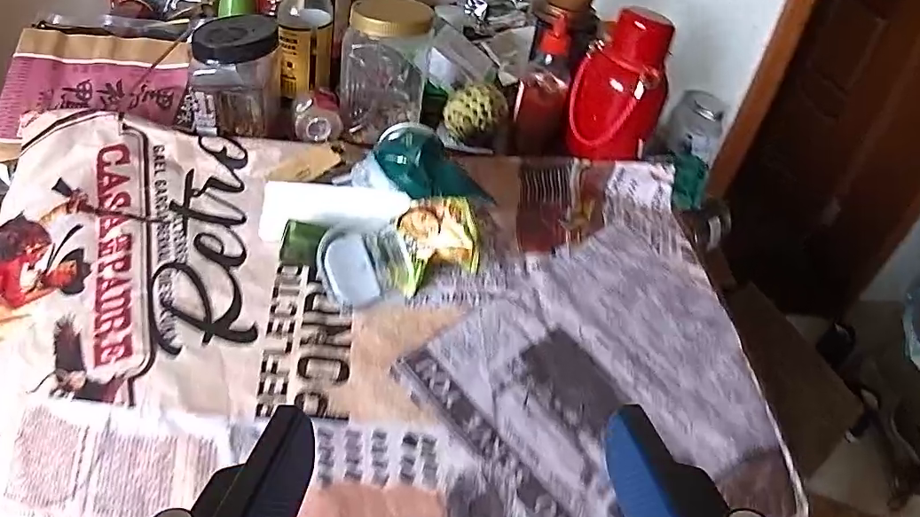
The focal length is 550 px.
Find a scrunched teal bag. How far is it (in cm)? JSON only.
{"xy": [416, 159], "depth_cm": 42.3}
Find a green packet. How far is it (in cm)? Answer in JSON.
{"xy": [302, 243], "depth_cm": 43.7}
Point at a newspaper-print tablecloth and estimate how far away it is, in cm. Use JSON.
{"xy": [123, 469], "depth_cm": 31.0}
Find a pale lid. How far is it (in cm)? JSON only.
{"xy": [358, 265], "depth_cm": 43.7}
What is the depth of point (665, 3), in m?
0.79
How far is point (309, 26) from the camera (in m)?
0.55
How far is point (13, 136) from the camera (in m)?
0.44
